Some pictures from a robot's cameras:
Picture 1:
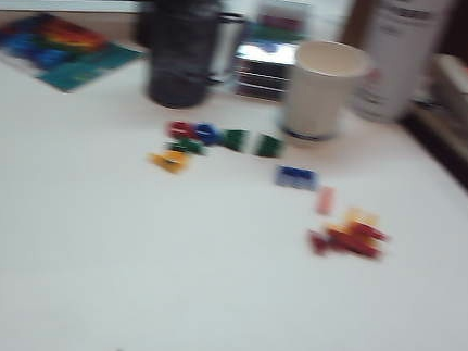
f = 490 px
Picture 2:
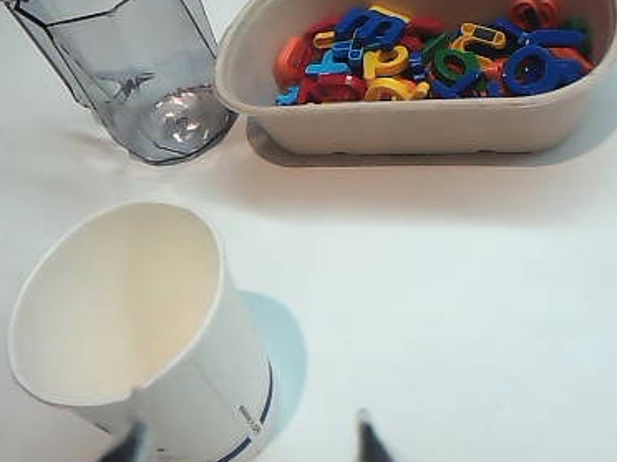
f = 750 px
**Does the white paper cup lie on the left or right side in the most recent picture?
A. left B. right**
A

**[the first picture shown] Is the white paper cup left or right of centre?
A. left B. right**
B

